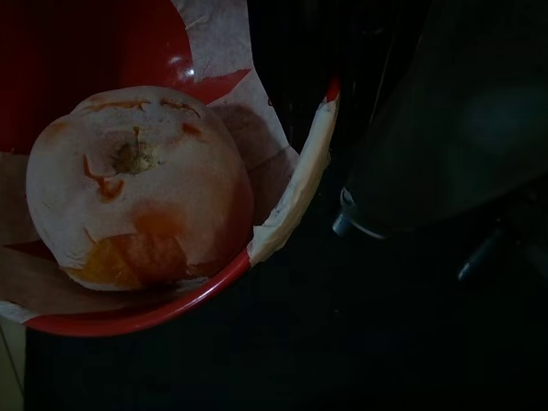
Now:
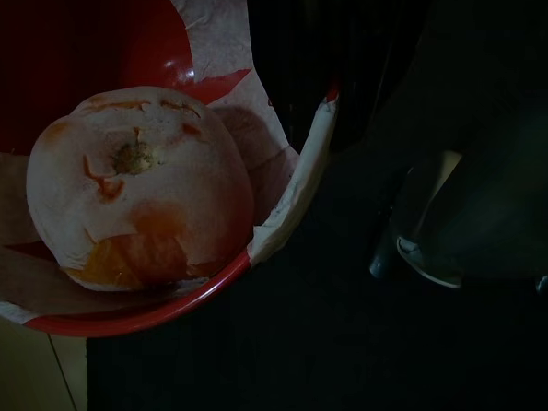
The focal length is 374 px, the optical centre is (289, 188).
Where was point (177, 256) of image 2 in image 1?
moved
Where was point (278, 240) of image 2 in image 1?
on the gripper
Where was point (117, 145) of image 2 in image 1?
moved
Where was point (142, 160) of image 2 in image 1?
moved
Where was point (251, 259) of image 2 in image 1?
on the gripper
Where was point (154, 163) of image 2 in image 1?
moved
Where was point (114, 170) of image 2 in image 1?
moved
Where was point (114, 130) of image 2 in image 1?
moved
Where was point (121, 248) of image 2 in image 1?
moved
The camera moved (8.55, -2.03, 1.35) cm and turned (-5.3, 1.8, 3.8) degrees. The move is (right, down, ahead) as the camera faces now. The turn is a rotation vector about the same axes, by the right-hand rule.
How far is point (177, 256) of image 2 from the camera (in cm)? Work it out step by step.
In image 1: it moved, so can't triangulate
Estimated depth ≈ 11.6 cm
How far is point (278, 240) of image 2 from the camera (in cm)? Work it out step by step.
In image 1: it moves with the camera, so can't triangulate
Estimated depth ≈ 7.8 cm
